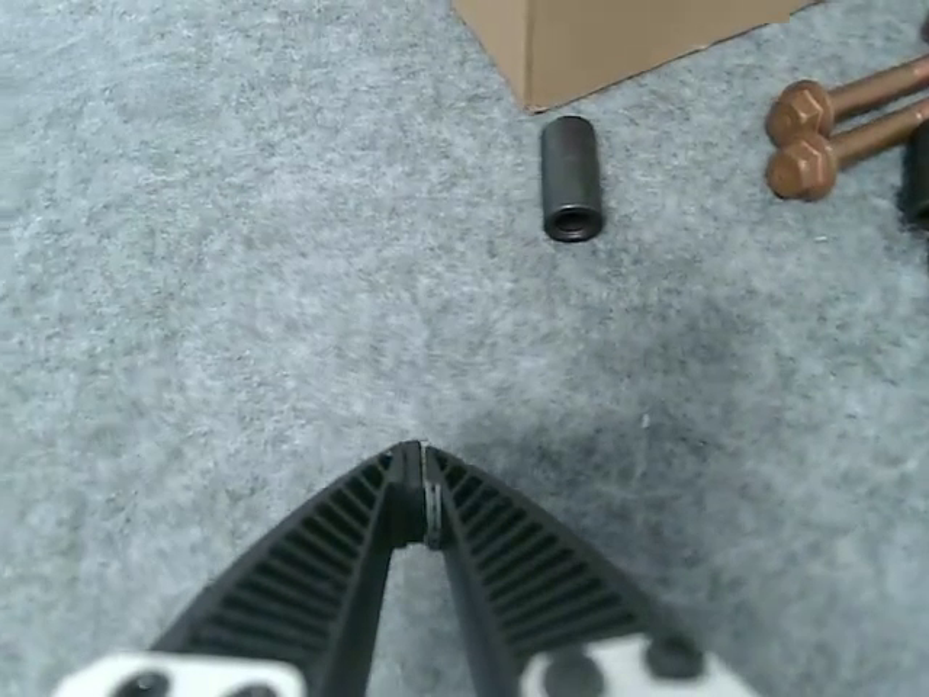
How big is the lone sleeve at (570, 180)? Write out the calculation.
Real size ≈ 3.8 cm
Edges: (566, 116), (575, 241)
Size in the image = √((575 - 566)² + (241 - 116)²) = 125 px
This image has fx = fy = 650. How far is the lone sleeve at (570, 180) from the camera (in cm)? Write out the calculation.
Depth = focal length · real size / size in the image = 650 · 3.8 / 125 = 19.8 cm
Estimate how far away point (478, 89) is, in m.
0.229
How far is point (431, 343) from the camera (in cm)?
18.7
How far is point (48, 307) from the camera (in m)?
0.201
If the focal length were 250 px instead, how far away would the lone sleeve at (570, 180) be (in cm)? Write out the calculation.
Depth = focal length · real size / size in the image = 250 · 3.8 / 125 = 7.6 cm
